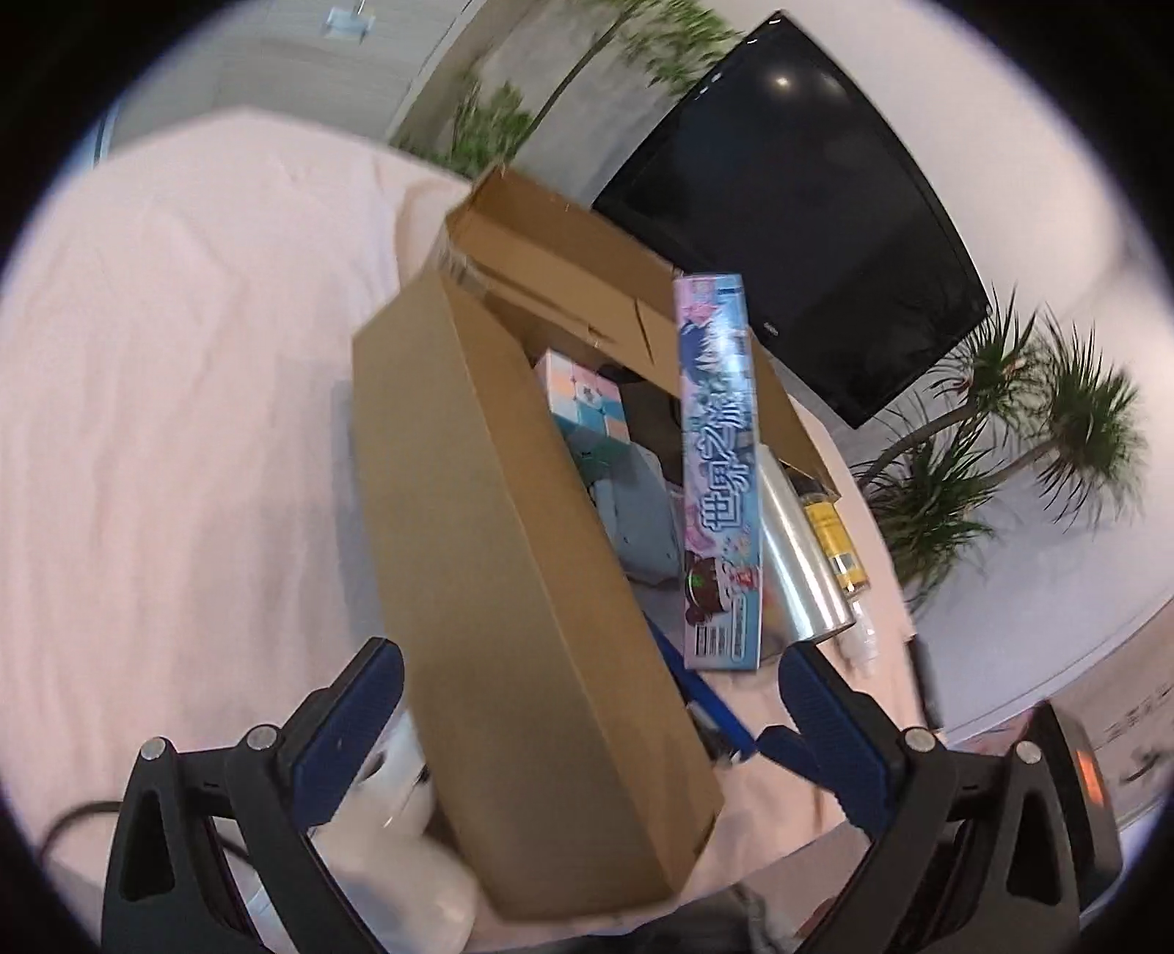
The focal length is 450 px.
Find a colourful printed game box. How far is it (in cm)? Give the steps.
Pixel: (719, 412)
Endpoints: (684, 473), (756, 471)
Size in pixels = sqrt((756 - 684)^2 + (473 - 471)^2) = 72 px
Real size: about 3.1 cm
Depth = focal length * real size / size in pixels = 450 * 3.1 / 72 = 19.4 cm
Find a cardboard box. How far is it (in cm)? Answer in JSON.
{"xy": [577, 787], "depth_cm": 9.9}
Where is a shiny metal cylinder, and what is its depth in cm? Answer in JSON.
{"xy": [800, 558], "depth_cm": 29.7}
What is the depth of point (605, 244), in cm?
50.2
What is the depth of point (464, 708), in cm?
11.6
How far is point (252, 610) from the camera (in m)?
0.133
